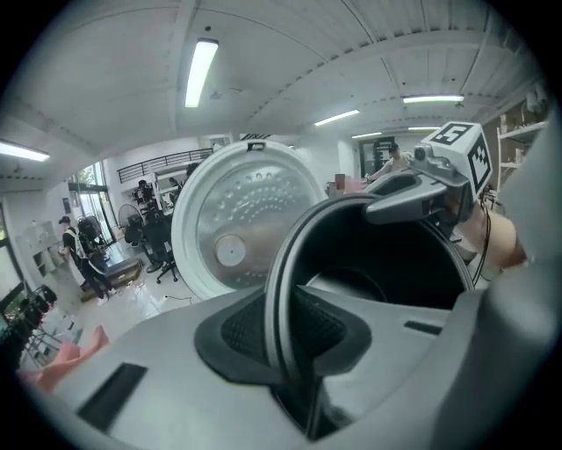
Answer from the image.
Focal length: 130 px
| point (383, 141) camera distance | 173.3 in |
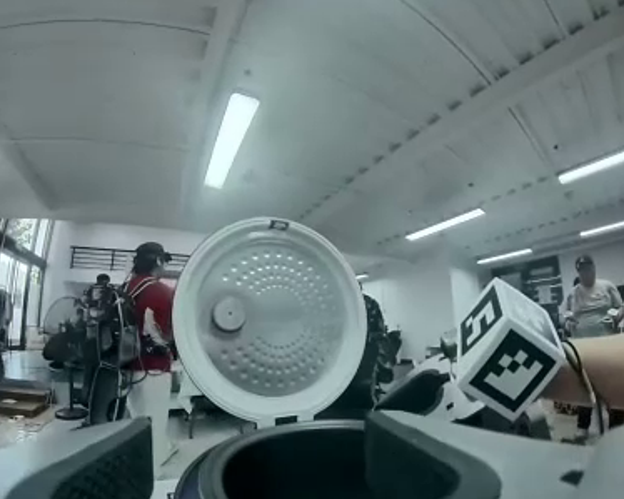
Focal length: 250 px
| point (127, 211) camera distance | 119.8 in |
